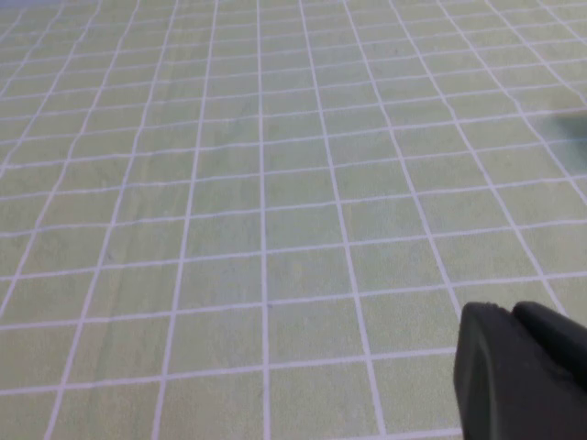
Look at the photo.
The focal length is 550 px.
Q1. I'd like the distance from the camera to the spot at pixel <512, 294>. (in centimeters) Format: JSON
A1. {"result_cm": 31.3}

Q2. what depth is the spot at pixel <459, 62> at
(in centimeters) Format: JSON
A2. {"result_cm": 53.2}

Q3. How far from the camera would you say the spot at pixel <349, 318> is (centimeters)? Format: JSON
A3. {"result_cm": 31.0}

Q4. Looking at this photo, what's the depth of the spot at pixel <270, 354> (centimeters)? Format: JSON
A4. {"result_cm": 29.6}

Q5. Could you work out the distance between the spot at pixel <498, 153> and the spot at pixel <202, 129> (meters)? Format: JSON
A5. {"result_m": 0.241}

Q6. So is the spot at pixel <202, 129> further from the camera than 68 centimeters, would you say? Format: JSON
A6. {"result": false}

